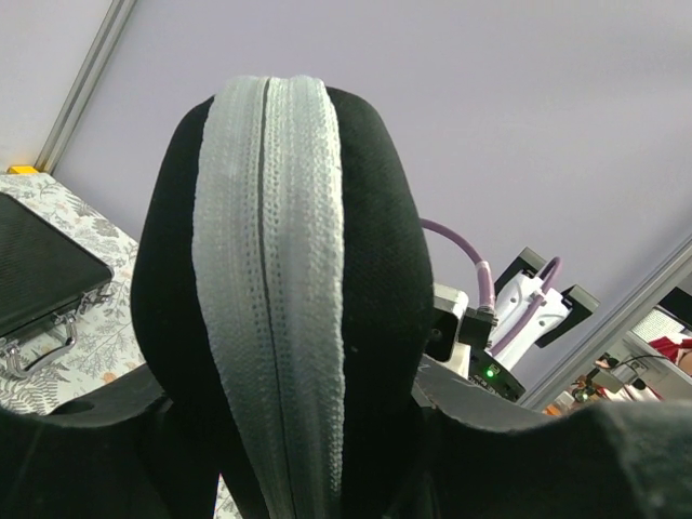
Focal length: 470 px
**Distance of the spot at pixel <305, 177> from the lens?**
Roughly 3.0 inches

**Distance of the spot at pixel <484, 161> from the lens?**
Roughly 31.9 inches

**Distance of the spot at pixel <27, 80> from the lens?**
Roughly 28.6 inches

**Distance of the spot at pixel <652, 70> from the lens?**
Roughly 29.9 inches

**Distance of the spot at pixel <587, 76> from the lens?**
Roughly 30.2 inches

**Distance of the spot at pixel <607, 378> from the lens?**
Roughly 40.3 inches

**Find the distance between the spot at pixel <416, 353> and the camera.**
Roughly 3.2 inches

